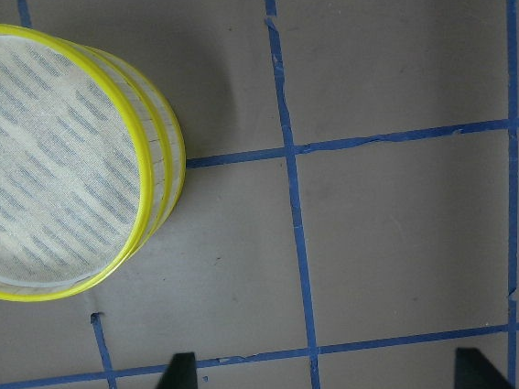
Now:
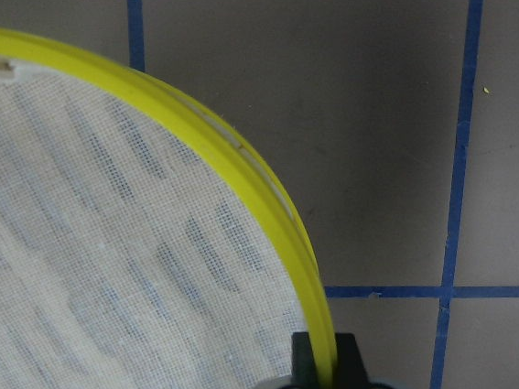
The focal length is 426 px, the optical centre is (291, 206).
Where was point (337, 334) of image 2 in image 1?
on the gripper
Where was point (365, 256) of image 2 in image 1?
[447, 101]
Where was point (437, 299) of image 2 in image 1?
[506, 130]
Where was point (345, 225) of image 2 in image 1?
[429, 78]
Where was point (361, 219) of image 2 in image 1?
[440, 71]
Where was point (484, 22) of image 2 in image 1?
out of view
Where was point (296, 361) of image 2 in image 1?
on the gripper
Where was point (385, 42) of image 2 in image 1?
out of view
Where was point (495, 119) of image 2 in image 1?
out of view
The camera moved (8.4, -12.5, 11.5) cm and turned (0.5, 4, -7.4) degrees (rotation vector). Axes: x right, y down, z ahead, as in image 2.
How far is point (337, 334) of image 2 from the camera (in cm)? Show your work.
Same point in image 1: it moves with the camera, so can't triangulate
Estimated depth ≈ 15.7 cm
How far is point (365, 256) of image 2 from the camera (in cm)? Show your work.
Same point in image 1: (447, 101)
Lens distortion: small
Corrected for the turn = (447, 101) rotated by (-0.5, -4, 7.4) degrees = (425, 126)
Shift in y = 126 - 256 = -130 px
Pixels from centre = 126 - 206 = -80 px
Depth = (focal length · move down - pixels from centre · move ahead) / shift = (426 · (-12.5) - (-80) · 11.5) / (-130) = (-5325 - (-920)) / (-130) = -4405 / (-130) = 33.9 cm
